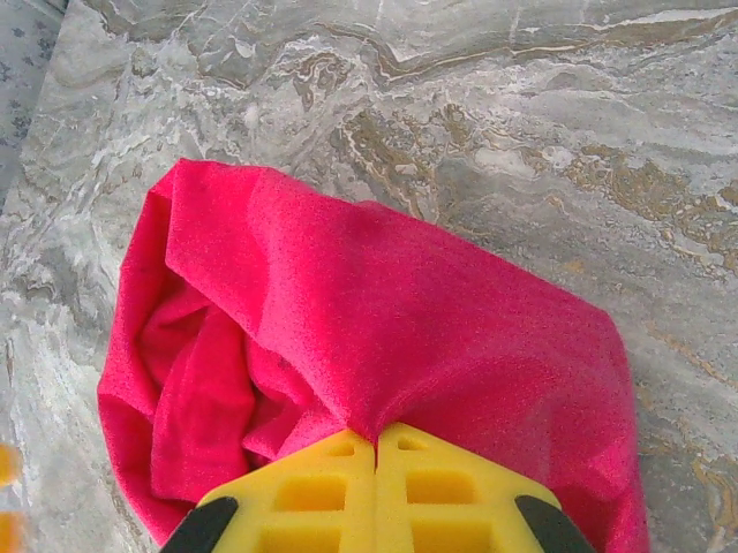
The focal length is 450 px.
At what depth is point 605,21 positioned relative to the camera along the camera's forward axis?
25.9 cm

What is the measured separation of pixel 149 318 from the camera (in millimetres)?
277

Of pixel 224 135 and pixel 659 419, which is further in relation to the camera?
pixel 224 135

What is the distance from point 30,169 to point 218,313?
42.2 centimetres

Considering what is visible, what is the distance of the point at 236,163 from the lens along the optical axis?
372 mm

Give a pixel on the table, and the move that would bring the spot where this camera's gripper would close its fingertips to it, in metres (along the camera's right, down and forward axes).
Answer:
(519, 116), offset (0.089, -0.133, 0.178)

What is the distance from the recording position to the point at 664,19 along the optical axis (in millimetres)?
245

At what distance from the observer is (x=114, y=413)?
279mm

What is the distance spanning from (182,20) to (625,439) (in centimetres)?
51.0

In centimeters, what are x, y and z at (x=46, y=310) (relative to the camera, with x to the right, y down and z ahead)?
(-33.2, 3.4, 45.7)

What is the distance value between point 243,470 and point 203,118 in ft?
0.993

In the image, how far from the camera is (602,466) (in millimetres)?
179

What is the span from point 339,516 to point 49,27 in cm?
80.0

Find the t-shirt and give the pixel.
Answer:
(404, 322)

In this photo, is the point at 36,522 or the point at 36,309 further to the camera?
the point at 36,309

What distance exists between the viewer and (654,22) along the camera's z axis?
247 millimetres

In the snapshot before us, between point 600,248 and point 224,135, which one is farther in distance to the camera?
point 224,135

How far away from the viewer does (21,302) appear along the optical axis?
0.481m

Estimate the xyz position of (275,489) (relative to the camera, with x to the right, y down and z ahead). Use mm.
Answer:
(-15, 32, 68)
